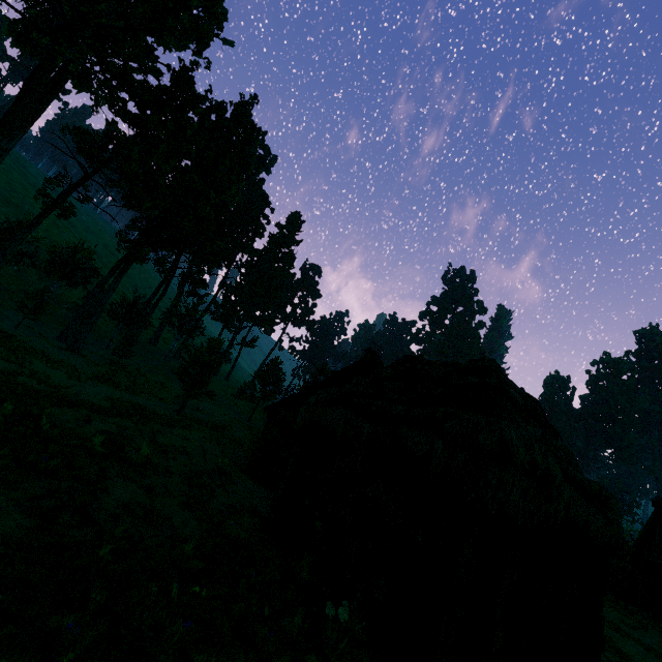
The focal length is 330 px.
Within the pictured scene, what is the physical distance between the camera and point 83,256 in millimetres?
39250

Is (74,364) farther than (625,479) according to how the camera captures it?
No

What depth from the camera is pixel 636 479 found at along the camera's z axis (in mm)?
78875

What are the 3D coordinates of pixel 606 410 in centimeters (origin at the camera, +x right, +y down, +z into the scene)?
(6090, 1748, 7312)

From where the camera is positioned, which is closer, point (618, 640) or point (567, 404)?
point (618, 640)

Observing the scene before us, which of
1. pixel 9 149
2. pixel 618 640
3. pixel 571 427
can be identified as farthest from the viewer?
pixel 571 427

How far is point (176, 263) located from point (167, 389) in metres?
14.8

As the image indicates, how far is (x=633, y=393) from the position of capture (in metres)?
77.8

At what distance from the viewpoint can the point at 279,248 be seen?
2375 inches

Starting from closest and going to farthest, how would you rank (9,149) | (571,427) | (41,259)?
(9,149) < (41,259) < (571,427)

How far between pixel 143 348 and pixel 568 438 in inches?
3386

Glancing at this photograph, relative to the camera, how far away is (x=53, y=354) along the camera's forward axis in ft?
78.6

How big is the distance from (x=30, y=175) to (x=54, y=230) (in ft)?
89.7

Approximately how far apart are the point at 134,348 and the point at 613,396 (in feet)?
310

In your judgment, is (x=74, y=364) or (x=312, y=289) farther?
(x=312, y=289)

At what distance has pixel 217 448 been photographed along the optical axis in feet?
49.8

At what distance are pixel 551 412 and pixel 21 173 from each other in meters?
126

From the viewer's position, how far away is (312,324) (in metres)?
68.8

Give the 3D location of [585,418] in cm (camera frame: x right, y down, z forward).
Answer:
(5724, 1962, 7431)

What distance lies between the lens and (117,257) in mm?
75625

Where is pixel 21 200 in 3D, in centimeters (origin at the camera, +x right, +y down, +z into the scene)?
(-5142, -2172, 5494)

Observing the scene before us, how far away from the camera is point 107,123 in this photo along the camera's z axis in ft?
79.8

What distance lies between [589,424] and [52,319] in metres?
99.0
